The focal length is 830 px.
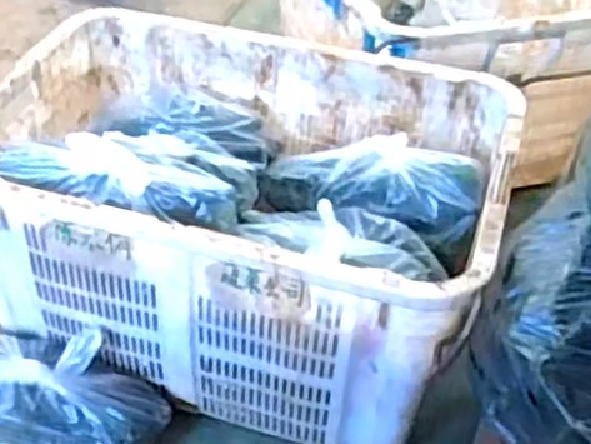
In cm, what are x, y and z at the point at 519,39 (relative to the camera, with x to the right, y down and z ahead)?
(33.7, -27.5, 132.1)

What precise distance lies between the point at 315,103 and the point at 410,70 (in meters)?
0.15

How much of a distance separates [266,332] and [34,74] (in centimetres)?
52.0

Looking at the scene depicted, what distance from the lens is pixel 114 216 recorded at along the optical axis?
92.0 centimetres

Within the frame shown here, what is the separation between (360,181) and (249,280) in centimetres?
30.6

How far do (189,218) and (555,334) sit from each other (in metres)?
0.42

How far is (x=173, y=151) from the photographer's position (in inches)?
44.58

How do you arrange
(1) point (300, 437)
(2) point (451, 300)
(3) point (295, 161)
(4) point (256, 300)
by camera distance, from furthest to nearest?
(3) point (295, 161) → (1) point (300, 437) → (4) point (256, 300) → (2) point (451, 300)

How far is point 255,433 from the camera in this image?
113.2 centimetres

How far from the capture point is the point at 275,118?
4.288 feet

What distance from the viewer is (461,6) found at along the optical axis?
1698mm

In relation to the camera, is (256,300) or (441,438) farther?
(441,438)

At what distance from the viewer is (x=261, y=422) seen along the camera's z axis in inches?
43.55

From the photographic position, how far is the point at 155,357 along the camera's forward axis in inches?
42.00

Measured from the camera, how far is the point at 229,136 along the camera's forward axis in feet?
4.05

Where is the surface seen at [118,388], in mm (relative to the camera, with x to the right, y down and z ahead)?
(-226, 212, 1035)

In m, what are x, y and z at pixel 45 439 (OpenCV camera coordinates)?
(-0.311, 0.271, 1.000)

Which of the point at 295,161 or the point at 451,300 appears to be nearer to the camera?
the point at 451,300

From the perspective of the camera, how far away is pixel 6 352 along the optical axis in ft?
3.48

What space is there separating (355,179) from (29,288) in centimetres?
46.6

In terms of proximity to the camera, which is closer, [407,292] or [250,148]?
[407,292]

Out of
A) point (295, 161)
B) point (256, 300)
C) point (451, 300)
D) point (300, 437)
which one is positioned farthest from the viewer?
point (295, 161)

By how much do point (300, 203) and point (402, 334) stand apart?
33.4 cm
